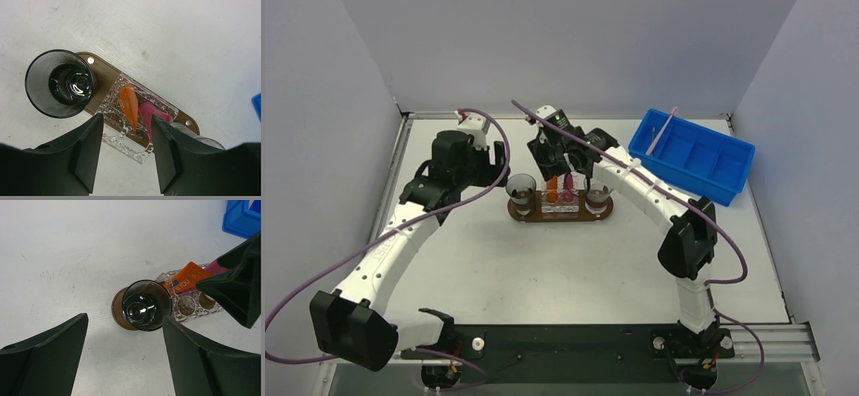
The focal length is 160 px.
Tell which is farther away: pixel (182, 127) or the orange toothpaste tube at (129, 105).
pixel (182, 127)
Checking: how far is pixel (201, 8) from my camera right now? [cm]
31.9
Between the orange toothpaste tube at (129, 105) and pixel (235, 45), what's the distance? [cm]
29.9
